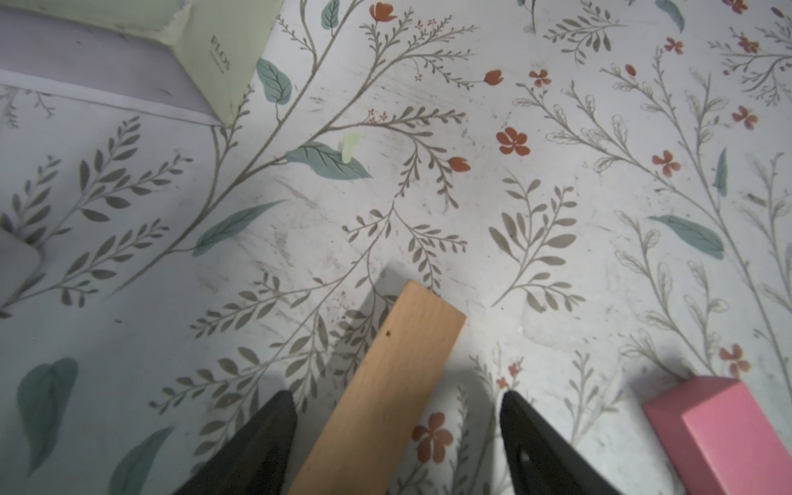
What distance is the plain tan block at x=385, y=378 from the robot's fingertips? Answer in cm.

Looks like 1.3 cm.

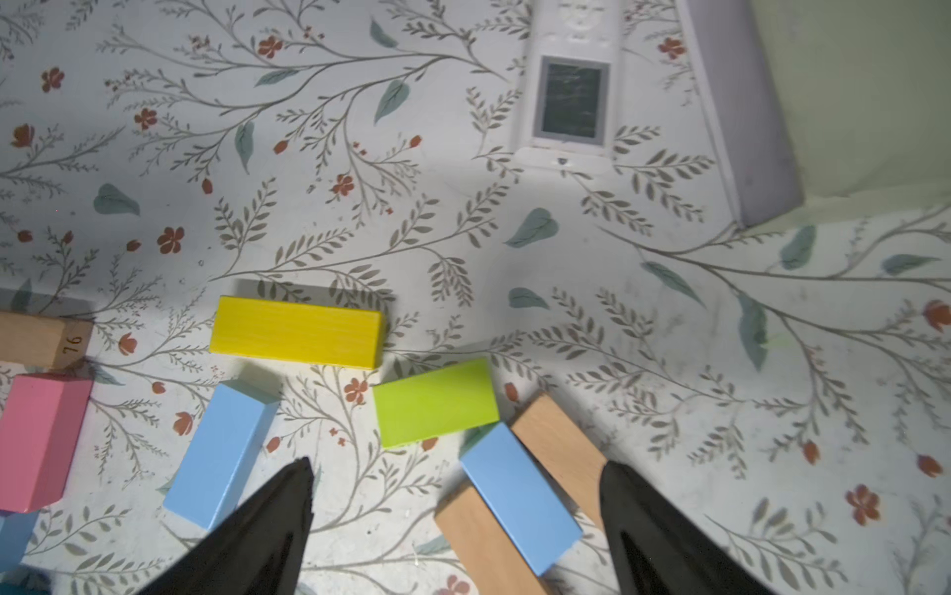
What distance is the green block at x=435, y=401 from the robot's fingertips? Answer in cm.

Looks like 7.6 cm.

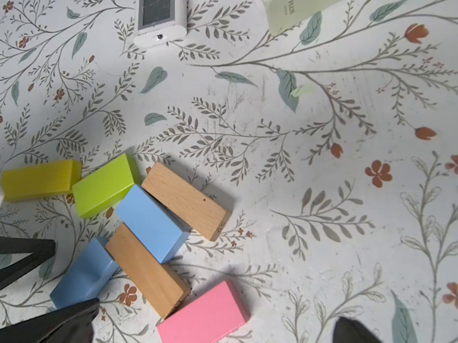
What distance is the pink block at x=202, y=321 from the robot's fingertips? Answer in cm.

Looks like 12.8 cm.

